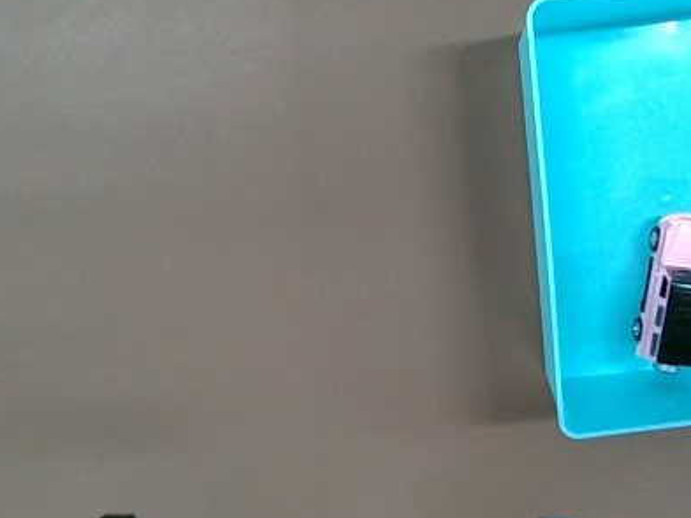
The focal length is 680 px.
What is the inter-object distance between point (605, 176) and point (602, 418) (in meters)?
0.200

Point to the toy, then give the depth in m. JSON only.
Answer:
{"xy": [679, 292], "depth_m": 0.522}

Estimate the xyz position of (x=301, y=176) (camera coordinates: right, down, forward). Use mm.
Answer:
(-36, -69, 581)

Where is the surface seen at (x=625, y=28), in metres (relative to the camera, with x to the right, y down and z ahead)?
(0.224, -0.184, 0.536)

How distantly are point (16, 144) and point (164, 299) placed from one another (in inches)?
7.09

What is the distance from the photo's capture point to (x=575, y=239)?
57.0 centimetres

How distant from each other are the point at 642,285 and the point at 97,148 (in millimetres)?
481

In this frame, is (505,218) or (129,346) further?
(129,346)

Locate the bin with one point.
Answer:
(547, 215)

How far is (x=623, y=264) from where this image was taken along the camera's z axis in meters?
0.570

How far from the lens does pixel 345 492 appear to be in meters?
0.624

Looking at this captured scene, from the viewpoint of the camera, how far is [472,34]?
1.798ft

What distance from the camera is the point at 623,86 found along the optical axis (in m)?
0.545

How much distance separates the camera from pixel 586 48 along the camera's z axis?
54.3 centimetres

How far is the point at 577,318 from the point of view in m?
0.581

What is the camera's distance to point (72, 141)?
597 mm

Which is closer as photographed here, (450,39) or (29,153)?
(450,39)

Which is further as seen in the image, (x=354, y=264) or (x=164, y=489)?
(x=164, y=489)

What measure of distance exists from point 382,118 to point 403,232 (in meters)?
0.096
